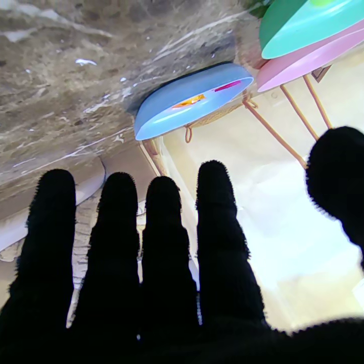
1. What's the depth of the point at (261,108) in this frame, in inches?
Its depth is about 27.9 in.
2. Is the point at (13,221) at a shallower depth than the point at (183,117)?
no
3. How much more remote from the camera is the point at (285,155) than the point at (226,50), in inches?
17.5 in.
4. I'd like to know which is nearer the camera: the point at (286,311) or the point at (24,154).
The point at (24,154) is in front.
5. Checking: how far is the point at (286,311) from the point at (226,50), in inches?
roughly 21.9 in
